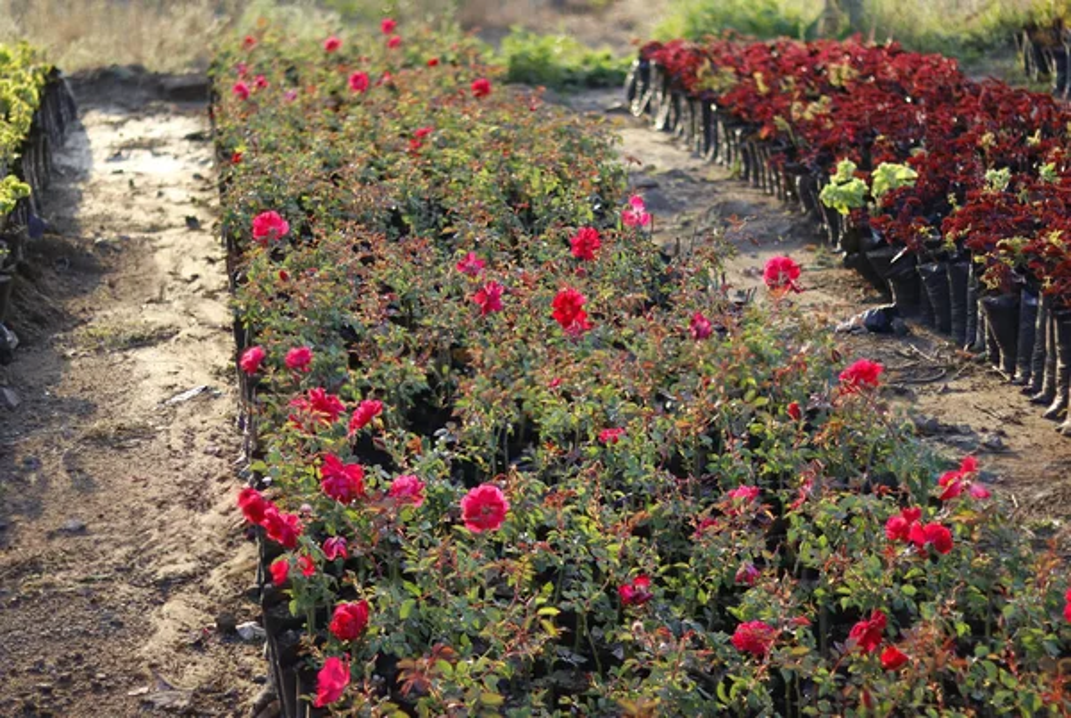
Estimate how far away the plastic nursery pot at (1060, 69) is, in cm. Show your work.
Opposite edges: (1064, 45), (1064, 99)
Physical span ≈ 39.0 cm
Span in the image = 99 - 45 = 54 px
Focal length ≈ 1480 px
Depth = focal length · physical span / span in the image = 1480 · 39.0 / 54 = 1068.9 cm
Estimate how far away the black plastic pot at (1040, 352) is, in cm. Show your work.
Opposite edges: (1048, 301), (1034, 402)
Physical span ≈ 37.0 cm
Span in the image = √((1048 - 1034)² + (402 - 301)²) = 102 px
Depth = focal length · physical span / span in the image = 1480 · 37.0 / 102 = 536.9 cm
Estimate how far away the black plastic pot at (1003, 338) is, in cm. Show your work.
Opposite edges: (1010, 293), (1010, 378)
Physical span ≈ 31.7 cm
Span in the image = 378 - 293 = 85 px
Depth = focal length · physical span / span in the image = 1480 · 31.7 / 85 = 552.0 cm
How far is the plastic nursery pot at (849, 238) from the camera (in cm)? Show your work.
Opposite edges: (848, 220), (848, 253)
Physical span ≈ 15.1 cm
Span in the image = 253 - 220 = 33 px
Depth = focal length · physical span / span in the image = 1480 · 15.1 / 33 = 677.2 cm
